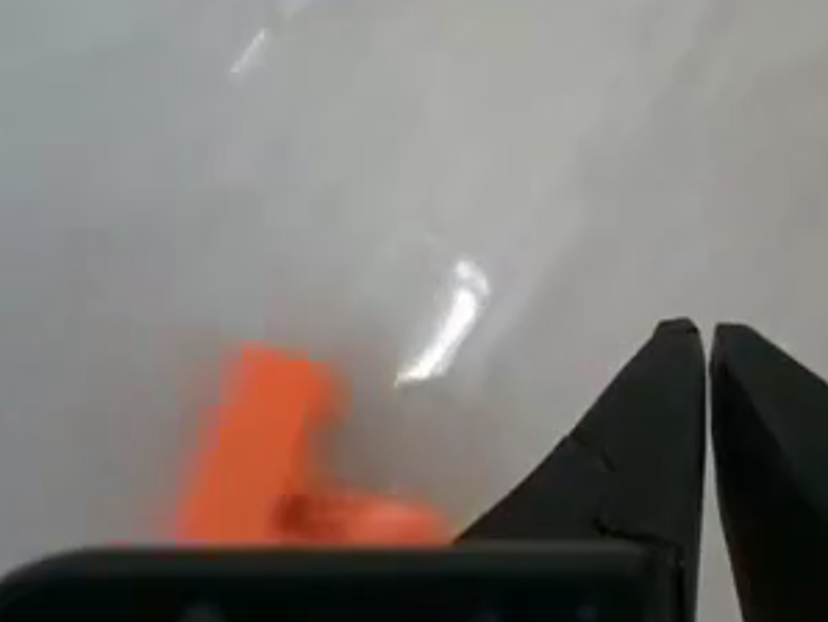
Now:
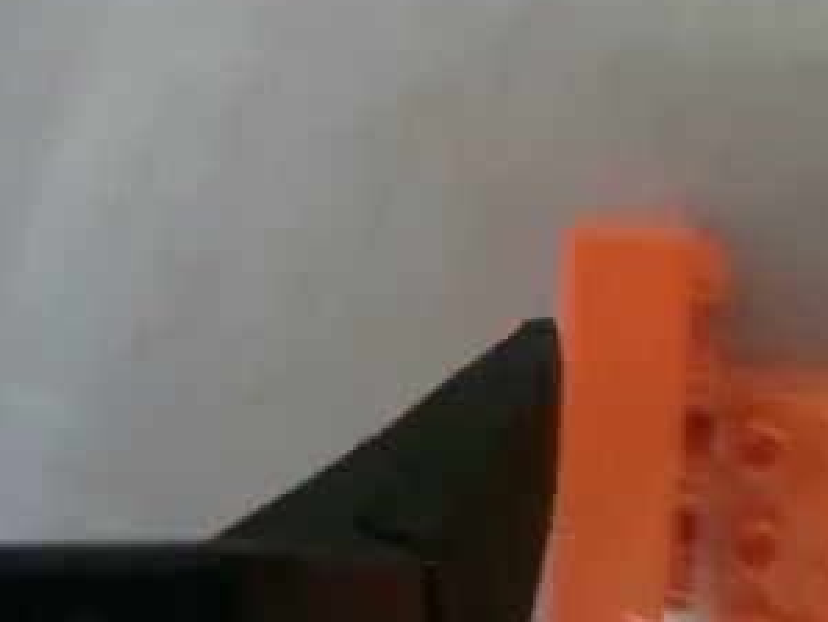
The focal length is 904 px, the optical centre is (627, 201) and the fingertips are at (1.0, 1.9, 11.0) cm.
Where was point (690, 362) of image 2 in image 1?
[300, 453]
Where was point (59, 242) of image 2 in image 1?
out of view
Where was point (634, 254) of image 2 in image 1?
[283, 373]
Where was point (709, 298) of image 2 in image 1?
[323, 415]
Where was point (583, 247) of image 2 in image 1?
[249, 363]
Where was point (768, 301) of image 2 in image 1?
[348, 439]
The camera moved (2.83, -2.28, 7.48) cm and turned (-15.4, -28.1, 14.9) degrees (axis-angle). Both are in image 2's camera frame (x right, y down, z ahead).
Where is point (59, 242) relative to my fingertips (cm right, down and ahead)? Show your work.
Same point in image 1: out of view, so can't triangulate
Depth by eye ≈ 17.2 cm
Right of the camera = (x - centre x) × depth / focal length = (59 - 627) × 17.2 / 904 = -10.8 cm
Down from the camera = (y - centre y) × depth / focal length = (242 - 201) × 17.2 / 904 = 0.8 cm
Offset = (right, down, depth) - fingertips = (-10.8, 0.8, 17.2) - (1.0, 1.9, 11.0) = (-11.8, -1.1, 6.2) cm
Between the fingers? no
